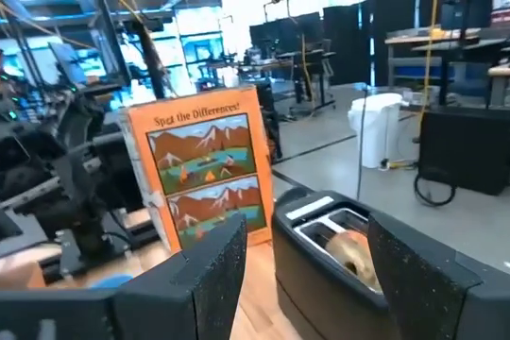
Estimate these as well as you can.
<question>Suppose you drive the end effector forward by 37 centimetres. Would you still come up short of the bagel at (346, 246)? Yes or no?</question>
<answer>No.</answer>
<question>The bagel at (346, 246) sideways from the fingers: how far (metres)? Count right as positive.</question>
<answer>+0.057</answer>
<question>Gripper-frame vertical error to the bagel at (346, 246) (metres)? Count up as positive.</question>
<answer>-0.132</answer>
